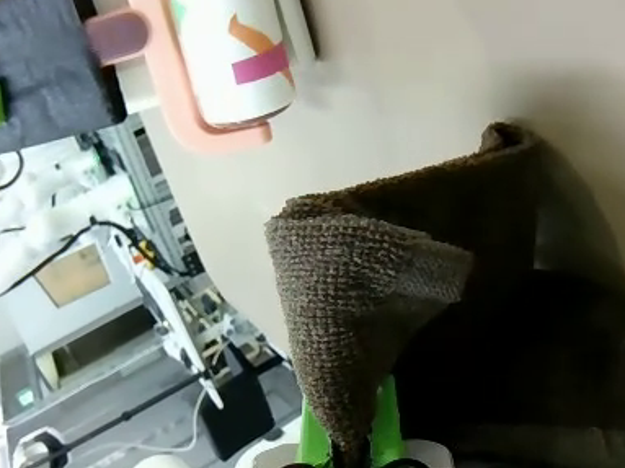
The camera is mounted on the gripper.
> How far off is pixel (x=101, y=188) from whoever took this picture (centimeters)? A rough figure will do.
Pixel (x=101, y=188) sits about 196 cm away.
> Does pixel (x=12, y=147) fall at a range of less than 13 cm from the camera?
no
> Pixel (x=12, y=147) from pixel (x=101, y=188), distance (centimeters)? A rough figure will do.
approx 176 cm
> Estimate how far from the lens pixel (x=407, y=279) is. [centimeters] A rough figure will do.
I'd estimate 12 cm.
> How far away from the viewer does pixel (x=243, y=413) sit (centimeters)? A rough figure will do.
286 cm, roughly.
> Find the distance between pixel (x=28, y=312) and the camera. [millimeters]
Somewhere near 5661 mm.
